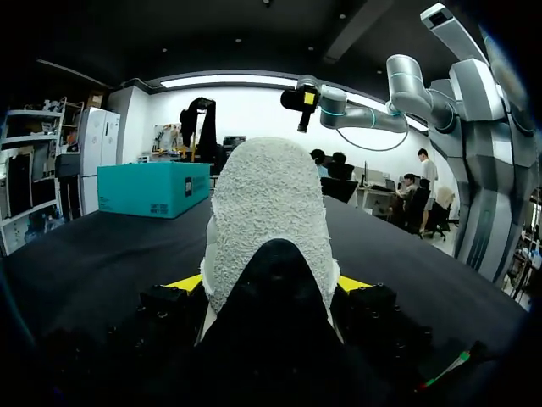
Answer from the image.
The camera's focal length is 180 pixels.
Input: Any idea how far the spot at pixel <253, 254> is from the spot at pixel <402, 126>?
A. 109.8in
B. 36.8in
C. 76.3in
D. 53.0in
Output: B. 36.8in
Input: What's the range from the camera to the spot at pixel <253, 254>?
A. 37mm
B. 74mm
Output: B. 74mm
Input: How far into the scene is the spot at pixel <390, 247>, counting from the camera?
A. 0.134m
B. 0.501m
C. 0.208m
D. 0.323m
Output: D. 0.323m
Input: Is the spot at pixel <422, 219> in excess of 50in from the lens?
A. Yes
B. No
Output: A. Yes
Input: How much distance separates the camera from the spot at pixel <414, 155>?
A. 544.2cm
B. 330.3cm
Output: B. 330.3cm
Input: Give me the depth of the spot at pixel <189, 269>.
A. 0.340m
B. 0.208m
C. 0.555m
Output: B. 0.208m
